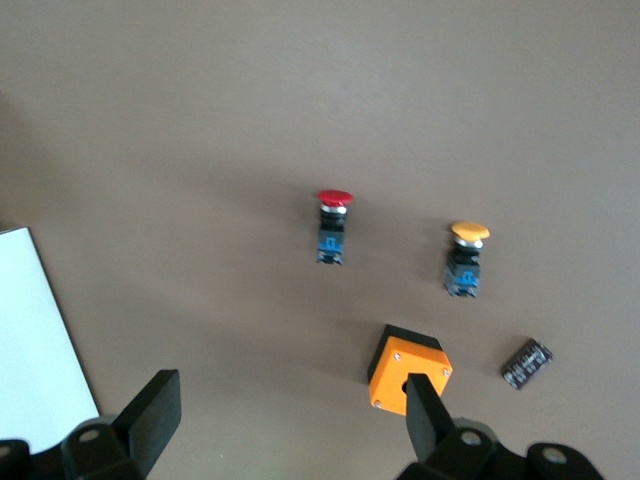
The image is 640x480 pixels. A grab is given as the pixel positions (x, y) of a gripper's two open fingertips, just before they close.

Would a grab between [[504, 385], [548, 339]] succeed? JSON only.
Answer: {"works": true}

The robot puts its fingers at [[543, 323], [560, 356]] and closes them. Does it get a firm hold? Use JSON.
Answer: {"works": false, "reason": "slips"}

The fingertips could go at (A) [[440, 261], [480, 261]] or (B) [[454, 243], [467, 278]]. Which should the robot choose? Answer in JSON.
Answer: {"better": "A", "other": "too_narrow"}

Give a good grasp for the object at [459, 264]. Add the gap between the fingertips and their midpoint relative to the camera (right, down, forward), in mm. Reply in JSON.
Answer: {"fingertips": [[439, 255], [482, 259]], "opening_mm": 51, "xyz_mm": [163, 19, 453]}

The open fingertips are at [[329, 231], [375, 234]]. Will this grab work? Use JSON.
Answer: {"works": false, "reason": "finger_hits_object"}

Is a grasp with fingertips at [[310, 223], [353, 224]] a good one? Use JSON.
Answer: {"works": true}

